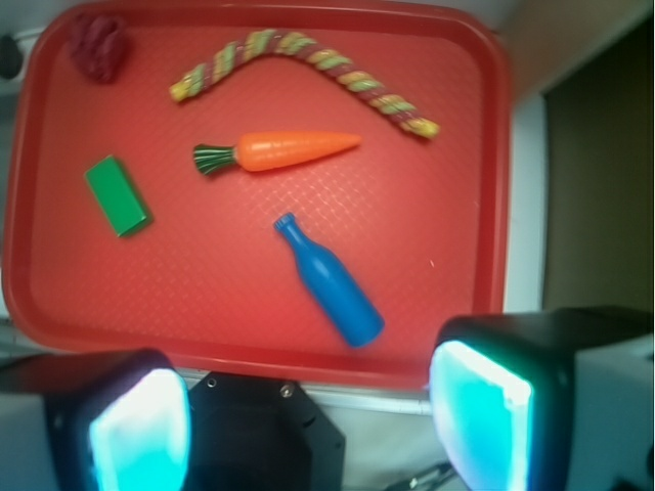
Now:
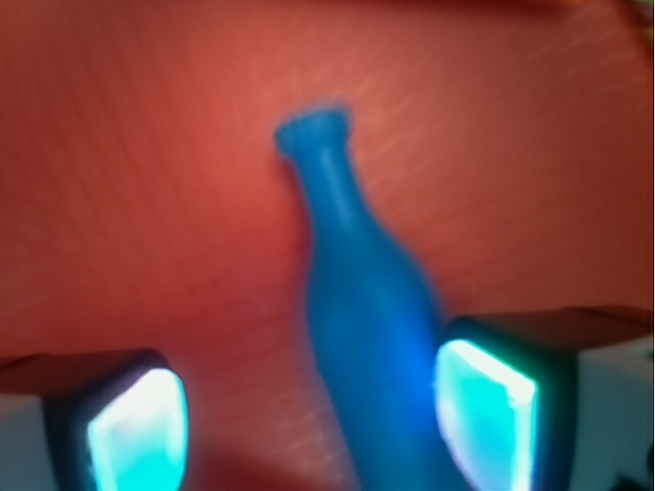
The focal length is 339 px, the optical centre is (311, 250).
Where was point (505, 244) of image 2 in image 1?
[366, 245]
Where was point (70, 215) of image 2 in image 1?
[209, 283]
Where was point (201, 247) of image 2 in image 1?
[260, 279]
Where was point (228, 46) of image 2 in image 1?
[250, 209]
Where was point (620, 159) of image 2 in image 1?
[401, 200]
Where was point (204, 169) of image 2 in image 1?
[253, 252]
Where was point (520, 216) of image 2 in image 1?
[368, 234]
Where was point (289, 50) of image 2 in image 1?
[270, 205]
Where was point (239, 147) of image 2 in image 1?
[264, 241]
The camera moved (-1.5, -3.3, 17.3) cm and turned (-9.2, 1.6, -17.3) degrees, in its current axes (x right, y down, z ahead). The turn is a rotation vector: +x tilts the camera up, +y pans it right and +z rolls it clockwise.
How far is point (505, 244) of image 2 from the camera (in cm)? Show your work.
Same point in image 1: (366, 245)
Lens distortion: small
Without the rotation = (366, 245) rotated by (9.2, -1.6, 17.3) degrees = (364, 206)
Disparity in x = 364 - 505 = -141 px
Pixels from centre = 364 - 311 = 53 px
Depth = (focal length × move right - pixels from centre × move ahead) / disparity = (339 × (-1.5) - 53 × 17.3) / (-141) = (-508.5 - 916.9) / (-141) = -1425.4 / (-141) = 10.1 cm
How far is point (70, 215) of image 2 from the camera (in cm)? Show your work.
Same point in image 1: (209, 283)
Lens distortion: too large to triangulate
Depth by eye ≈ 9.9 cm
